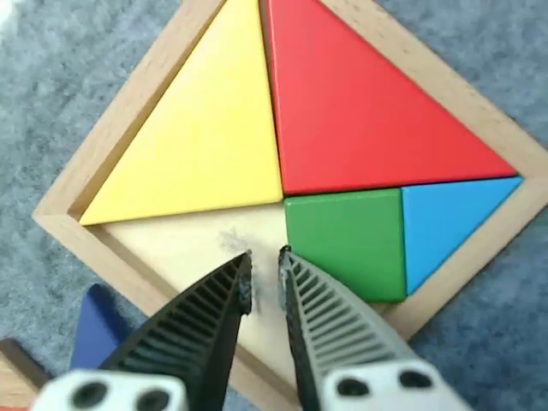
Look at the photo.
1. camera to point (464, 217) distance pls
Roughly 0.115m.
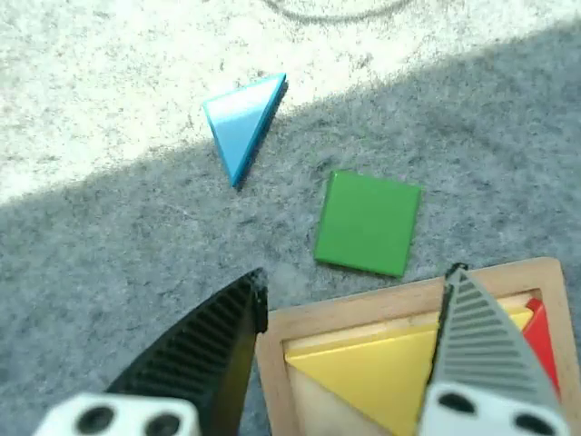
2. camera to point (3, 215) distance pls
Roughly 0.164m.
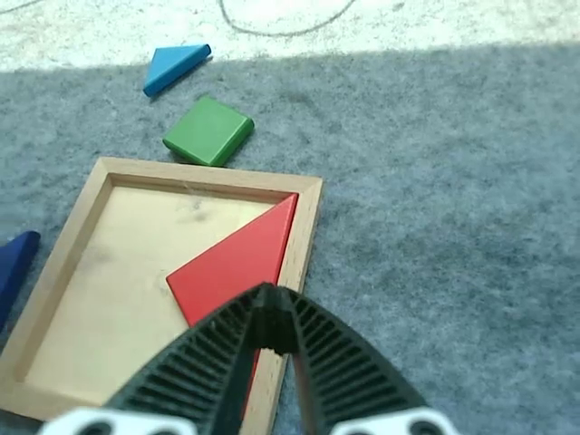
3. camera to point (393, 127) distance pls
Roughly 0.204m.
